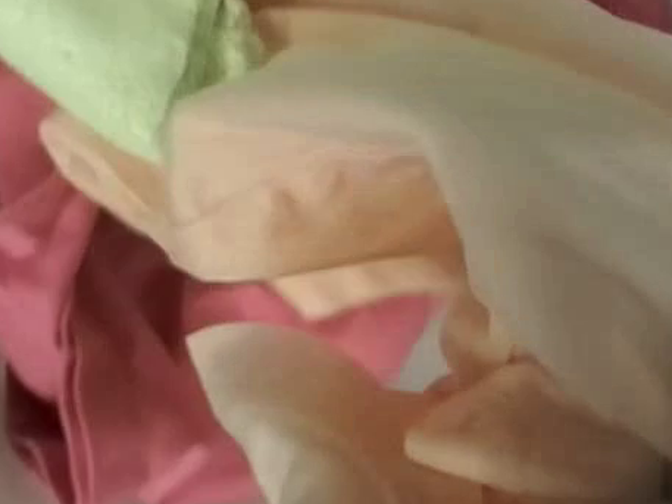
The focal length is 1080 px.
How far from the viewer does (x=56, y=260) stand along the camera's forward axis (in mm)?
313

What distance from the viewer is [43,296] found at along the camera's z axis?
31.2cm

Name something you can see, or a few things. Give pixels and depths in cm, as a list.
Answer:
- deep pink cloth [113, 413]: 32.8 cm

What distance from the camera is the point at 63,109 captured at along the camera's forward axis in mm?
309

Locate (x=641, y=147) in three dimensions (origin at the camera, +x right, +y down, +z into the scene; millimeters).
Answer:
(42, -15, 146)

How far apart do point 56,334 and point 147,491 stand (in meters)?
0.059

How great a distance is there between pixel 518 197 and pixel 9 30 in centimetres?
17.5

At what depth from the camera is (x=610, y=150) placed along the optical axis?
146mm

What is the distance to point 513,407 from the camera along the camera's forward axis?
15.5 cm

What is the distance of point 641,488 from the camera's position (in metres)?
0.145

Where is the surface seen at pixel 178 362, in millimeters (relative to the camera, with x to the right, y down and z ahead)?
(-48, 35, 353)

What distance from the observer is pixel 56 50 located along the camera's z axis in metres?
0.284

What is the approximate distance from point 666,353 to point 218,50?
0.182 metres

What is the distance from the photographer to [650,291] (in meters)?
0.139

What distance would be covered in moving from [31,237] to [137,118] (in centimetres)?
4.8
